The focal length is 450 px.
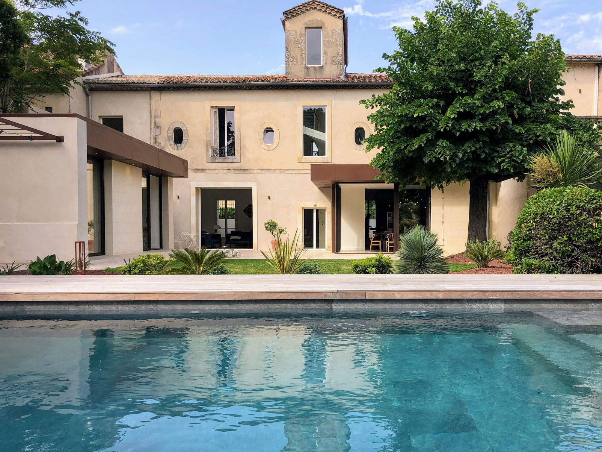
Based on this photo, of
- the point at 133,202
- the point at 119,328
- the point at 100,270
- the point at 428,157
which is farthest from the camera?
the point at 133,202

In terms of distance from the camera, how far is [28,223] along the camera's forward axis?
11047mm

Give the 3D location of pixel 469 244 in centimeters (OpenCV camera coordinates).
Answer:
(427, 46, 1140)

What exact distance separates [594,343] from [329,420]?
10.6ft

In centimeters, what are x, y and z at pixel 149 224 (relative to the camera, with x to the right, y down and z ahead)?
(-598, -5, 1780)

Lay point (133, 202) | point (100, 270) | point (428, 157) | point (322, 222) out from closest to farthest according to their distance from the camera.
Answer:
point (100, 270) < point (428, 157) < point (133, 202) < point (322, 222)

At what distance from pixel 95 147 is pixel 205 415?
1030 centimetres

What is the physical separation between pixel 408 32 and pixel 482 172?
4.59 meters

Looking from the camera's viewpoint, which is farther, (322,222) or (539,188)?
(322,222)

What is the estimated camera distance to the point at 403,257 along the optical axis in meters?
9.29

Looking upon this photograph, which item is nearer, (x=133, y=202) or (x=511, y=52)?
(x=511, y=52)

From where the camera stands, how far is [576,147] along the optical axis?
9969 mm

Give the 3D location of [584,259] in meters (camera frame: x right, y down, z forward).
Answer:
(5.28, 0.62, 8.38)

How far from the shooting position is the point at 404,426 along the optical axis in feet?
10.3

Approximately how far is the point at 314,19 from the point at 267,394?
2073 cm

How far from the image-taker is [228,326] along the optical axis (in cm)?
551

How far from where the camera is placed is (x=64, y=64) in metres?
17.7

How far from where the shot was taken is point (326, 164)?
56.2 ft

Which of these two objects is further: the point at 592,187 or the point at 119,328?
the point at 592,187

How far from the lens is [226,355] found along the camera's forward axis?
15.0 ft

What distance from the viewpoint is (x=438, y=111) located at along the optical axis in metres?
12.0

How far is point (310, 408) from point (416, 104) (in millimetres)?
10357

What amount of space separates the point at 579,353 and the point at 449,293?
173cm
